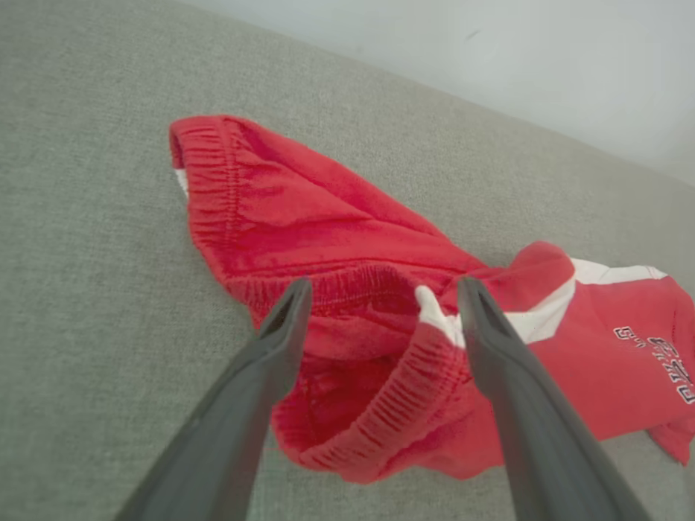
The shorts at (320, 218) — depth in millimetres? Leave out the unit.
161
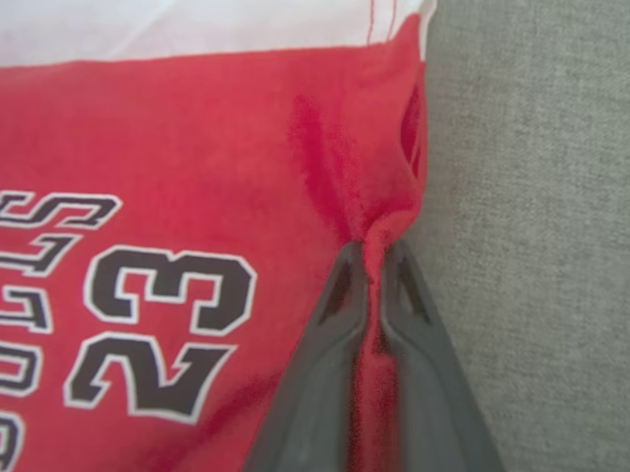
The spot at pixel (506, 382) — depth in millimetres? Leave out the unit.
88
